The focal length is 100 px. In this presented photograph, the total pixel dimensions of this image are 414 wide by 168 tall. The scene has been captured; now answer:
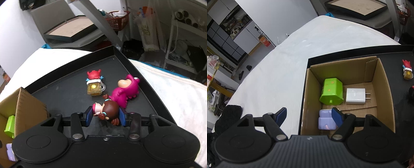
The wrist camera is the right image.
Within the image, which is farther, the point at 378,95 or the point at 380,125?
the point at 378,95

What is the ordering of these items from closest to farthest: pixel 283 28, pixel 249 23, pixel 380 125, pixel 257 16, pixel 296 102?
pixel 380 125 < pixel 296 102 < pixel 257 16 < pixel 283 28 < pixel 249 23

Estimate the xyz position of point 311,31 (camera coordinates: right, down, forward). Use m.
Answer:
(0.014, -0.308, 0.482)

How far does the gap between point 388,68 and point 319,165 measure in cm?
30.1

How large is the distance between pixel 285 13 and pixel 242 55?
90.47 inches

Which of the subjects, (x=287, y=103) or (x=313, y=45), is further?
(x=313, y=45)

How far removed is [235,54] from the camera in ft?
7.75

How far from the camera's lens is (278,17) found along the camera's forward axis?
43.67 inches

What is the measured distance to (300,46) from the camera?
17.90 inches

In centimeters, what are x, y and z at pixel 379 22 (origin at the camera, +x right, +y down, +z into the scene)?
(38.6, -34.5, 33.0)

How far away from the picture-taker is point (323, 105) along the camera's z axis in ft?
0.81

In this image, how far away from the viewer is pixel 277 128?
2.74 inches

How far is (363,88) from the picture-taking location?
19.9 cm

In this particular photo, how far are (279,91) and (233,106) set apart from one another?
1.076ft

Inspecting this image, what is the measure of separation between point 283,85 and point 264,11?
1.30 meters

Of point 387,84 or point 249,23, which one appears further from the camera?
point 249,23

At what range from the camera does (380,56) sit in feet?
0.77

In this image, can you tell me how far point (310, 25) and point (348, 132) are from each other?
62.6cm

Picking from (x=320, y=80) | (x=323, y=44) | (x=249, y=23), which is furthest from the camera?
(x=249, y=23)

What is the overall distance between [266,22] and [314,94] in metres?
1.42

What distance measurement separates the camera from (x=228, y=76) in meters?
2.14

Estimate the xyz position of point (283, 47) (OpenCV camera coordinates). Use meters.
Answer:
(-0.152, -0.229, 0.530)

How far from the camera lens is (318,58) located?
0.32 meters
